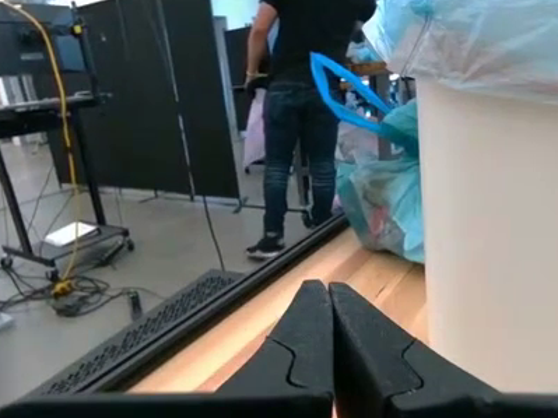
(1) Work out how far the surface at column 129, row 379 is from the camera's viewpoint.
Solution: 1.3 feet.
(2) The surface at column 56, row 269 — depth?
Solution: 8.6 feet.
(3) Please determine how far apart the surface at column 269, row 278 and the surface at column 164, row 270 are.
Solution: 6.9 feet.
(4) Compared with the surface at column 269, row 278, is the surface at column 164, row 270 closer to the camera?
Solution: No.
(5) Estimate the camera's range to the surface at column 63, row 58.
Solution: 8.4 feet.
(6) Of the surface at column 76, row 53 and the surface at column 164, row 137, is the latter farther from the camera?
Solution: Yes.
